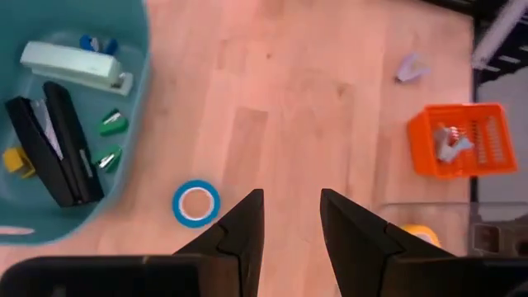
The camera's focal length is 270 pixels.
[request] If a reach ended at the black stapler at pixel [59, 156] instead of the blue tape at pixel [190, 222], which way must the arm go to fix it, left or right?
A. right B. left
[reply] A.
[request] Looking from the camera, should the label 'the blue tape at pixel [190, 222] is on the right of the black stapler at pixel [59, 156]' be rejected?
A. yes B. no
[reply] B.
